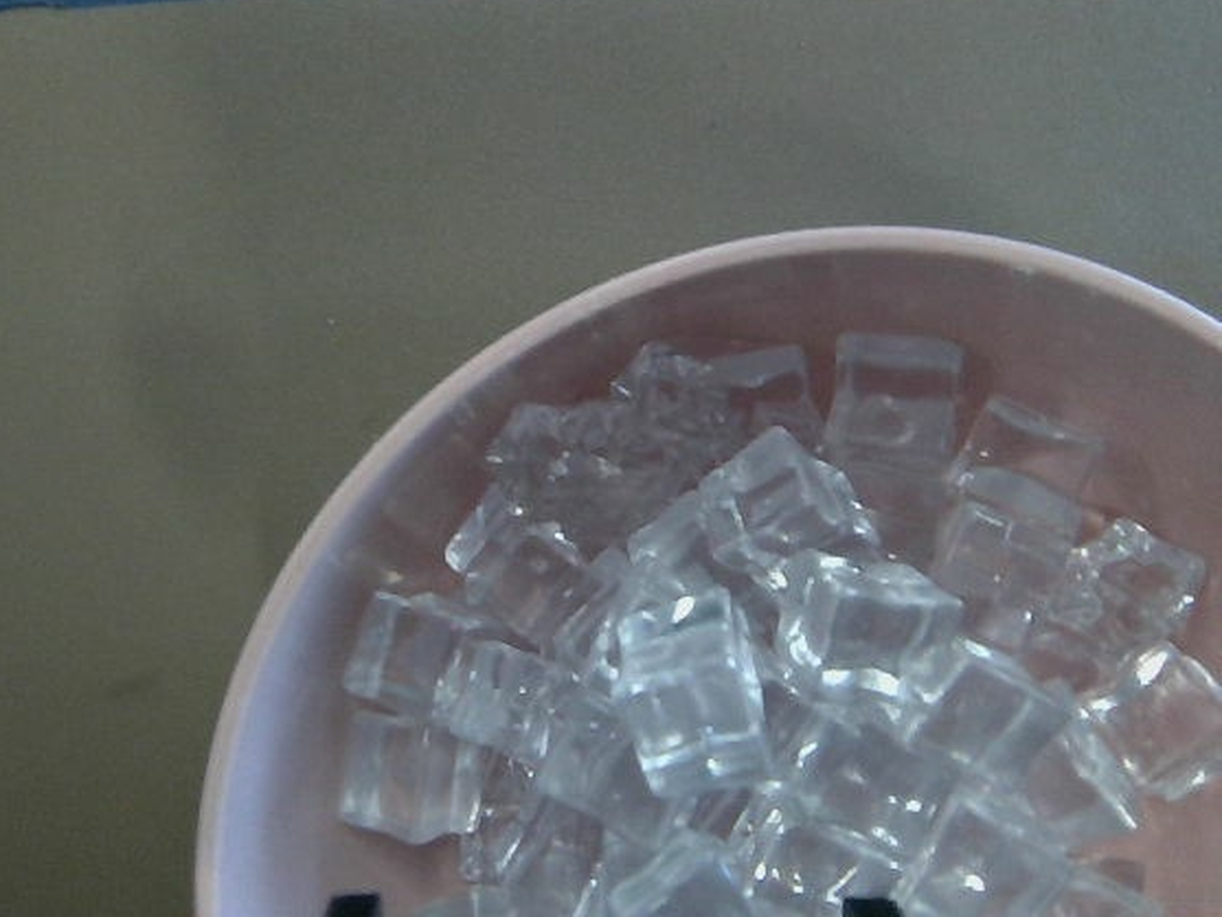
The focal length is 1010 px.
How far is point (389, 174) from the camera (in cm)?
24.9
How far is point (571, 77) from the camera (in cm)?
24.7
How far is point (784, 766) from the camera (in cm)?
18.7
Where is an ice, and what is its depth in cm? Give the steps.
Location: (411, 790)
Edge pixels: (346, 767), (479, 796)
Apparent span = sqrt((479 - 346)**2 + (796 - 767)**2) = 136 px
Real span ~ 2.7 cm
Distance = focal length * real span / apparent span = 1010 * 2.7 / 136 = 20.1 cm
